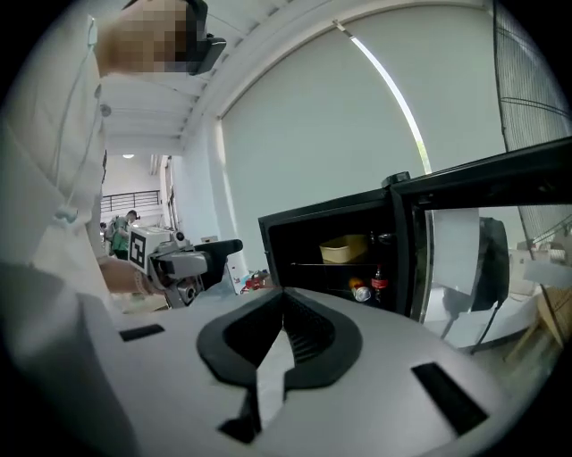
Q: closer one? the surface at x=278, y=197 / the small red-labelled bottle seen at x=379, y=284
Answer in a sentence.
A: The small red-labelled bottle seen at x=379, y=284 is closer to the camera.
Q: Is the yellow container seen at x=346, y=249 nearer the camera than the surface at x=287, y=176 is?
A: yes
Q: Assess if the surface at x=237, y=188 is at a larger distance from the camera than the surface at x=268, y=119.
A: yes
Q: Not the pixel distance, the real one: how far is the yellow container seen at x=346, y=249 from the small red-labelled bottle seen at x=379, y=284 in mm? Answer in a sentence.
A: That's roughly 190 mm.
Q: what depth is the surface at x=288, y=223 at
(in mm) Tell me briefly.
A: Maybe 354 mm.
